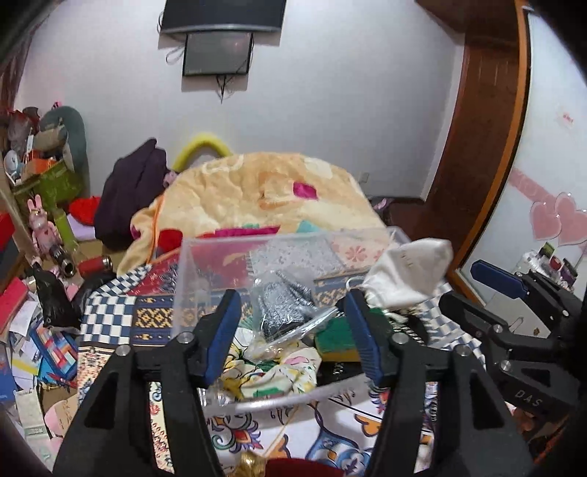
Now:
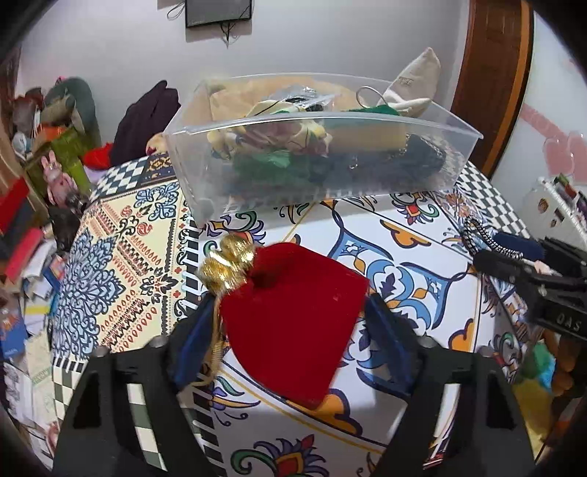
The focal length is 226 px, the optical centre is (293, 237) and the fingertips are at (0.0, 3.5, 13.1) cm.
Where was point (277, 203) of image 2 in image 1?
[269, 407]
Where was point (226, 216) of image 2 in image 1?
[226, 415]
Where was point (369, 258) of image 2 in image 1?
[340, 449]
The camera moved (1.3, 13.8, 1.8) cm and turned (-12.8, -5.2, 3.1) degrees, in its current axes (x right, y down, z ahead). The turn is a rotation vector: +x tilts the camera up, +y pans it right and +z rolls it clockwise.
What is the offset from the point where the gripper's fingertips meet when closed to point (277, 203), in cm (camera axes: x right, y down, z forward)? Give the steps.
Same point in image 1: (269, 407)
Lens distortion: too large to triangulate
Depth by eye: about 16.6 cm
Right of the camera = (x - centre x) * depth / focal length = (277 - 293) * 16.6 / 226 = -1.2 cm
Down from the camera = (y - centre y) * depth / focal length = (203 - 237) * 16.6 / 226 = -2.5 cm
Offset = (right, down, depth) - fingertips = (-1.2, -2.5, 16.6) - (0.0, 3.5, 13.1) = (-1.2, -6.0, 3.5) cm
Between the fingers? no
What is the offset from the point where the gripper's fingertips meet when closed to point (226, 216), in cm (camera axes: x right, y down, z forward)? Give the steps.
Same point in image 1: (226, 415)
Lens distortion: too large to triangulate
Depth by eye: about 16.6 cm
Right of the camera: about -5.1 cm
Down from the camera: about -1.6 cm
Offset = (right, down, depth) - fingertips = (-5.1, -1.6, 16.6) - (0.0, 3.5, 13.1) = (-5.1, -5.1, 3.5) cm
Between the fingers? no
